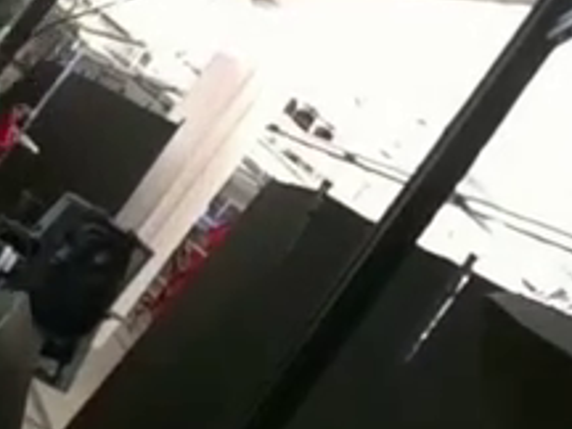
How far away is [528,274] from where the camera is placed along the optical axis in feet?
15.53

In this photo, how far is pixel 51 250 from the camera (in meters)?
3.25

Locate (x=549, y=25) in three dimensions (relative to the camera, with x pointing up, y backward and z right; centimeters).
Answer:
(18.8, -87.1, 25.7)

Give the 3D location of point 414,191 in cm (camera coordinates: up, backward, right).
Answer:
(2.3, -85.5, 12.2)

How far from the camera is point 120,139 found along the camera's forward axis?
16.129 ft

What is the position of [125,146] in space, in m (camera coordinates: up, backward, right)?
(0.396, -4.918, -0.938)

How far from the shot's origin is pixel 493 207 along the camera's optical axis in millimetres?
4813

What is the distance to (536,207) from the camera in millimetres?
4738

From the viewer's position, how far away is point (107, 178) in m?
4.87

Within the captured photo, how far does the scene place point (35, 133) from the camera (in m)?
4.80

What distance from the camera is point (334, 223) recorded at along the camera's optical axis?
140.37 inches

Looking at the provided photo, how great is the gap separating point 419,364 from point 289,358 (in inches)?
86.60

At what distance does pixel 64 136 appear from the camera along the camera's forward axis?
4838 mm
